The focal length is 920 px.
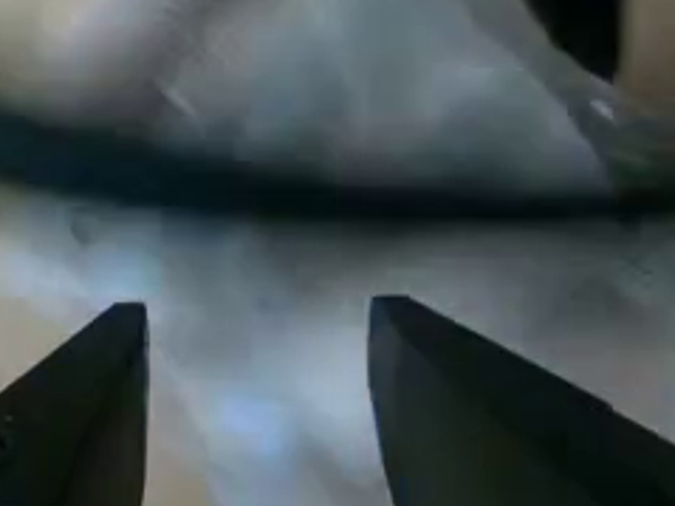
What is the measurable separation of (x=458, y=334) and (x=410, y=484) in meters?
0.016

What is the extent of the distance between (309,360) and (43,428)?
0.170 m

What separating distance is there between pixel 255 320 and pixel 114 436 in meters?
0.165

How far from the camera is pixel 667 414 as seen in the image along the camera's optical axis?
24.0 cm

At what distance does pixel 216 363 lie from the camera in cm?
23.6

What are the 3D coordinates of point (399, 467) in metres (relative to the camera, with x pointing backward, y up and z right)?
(-0.099, -0.022, 0.006)

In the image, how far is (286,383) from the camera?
23.7cm

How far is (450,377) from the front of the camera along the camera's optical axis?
0.282 ft

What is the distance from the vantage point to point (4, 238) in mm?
243

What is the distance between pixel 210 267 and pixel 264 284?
15 mm

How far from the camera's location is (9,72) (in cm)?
25.4

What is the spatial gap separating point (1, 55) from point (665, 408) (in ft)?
0.657

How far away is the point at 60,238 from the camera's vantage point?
9.62 inches

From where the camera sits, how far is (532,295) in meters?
0.244

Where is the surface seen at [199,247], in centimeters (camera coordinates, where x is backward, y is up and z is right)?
(-24.2, 0.2, -3.7)

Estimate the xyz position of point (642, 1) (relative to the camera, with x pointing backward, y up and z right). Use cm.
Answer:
(-26.6, 7.0, 8.2)

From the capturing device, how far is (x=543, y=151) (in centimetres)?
25.0

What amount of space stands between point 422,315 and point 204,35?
0.175 m
